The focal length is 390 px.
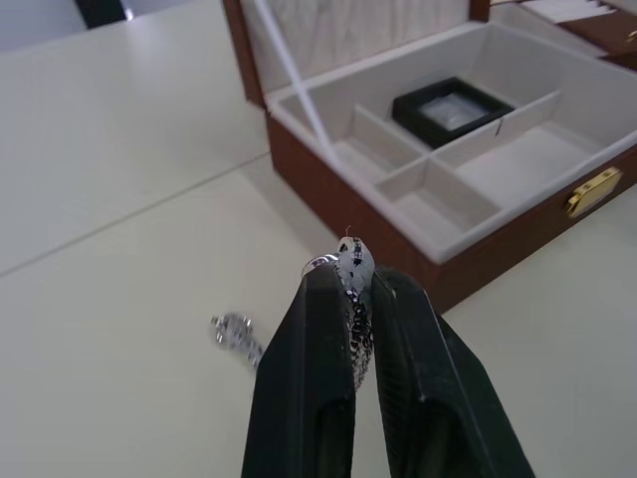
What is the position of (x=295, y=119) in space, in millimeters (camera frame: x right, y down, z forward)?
(-17, -85, 286)

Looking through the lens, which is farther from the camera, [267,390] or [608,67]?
[608,67]

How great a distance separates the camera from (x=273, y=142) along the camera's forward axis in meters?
0.292

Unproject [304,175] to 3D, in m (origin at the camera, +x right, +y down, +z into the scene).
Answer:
(-0.010, -0.041, 0.264)

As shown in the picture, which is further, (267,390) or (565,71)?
(565,71)

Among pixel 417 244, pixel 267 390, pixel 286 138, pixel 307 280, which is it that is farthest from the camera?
pixel 286 138

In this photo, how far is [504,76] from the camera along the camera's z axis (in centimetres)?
34.4

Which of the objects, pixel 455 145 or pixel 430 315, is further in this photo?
pixel 455 145

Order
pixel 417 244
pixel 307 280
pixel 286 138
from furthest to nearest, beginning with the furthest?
pixel 286 138, pixel 417 244, pixel 307 280

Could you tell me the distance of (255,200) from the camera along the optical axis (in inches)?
11.83

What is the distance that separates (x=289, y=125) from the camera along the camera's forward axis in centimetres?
25.6

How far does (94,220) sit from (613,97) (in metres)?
0.393

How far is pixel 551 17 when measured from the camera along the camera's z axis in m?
0.412

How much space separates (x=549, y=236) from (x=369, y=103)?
0.544ft

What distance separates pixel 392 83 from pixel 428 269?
0.193 m

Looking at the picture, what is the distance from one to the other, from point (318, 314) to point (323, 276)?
0.046 feet

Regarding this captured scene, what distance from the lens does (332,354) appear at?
64mm

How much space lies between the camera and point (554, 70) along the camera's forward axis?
1.004ft

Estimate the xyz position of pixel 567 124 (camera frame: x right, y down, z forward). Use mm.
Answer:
(198, -88, 309)

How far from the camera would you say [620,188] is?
0.259 m

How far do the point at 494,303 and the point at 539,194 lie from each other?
6.5 cm

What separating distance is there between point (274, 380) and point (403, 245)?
0.139 m

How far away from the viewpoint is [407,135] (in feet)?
1.062
